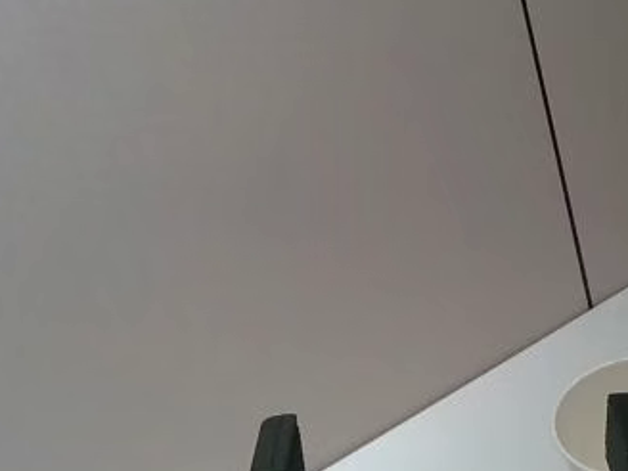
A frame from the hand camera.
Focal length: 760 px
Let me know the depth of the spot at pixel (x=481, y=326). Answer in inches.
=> 23.1 inches
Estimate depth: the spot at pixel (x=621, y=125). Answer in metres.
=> 0.586 metres
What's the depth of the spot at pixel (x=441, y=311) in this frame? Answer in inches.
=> 22.4 inches
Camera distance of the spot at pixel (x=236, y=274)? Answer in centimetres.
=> 50.3 centimetres
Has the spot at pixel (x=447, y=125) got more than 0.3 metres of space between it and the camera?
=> yes
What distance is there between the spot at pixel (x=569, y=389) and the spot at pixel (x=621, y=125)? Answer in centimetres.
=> 31.0 centimetres
